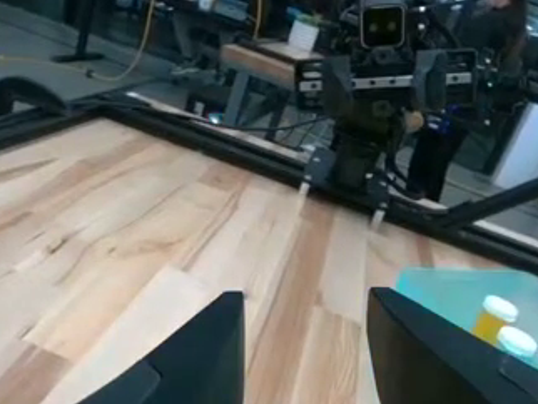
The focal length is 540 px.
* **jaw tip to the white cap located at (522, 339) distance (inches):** 13.9
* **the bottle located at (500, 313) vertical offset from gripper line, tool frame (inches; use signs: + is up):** -6.5
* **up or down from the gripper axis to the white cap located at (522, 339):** down
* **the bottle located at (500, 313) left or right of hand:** right
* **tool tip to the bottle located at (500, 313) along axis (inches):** 11.4
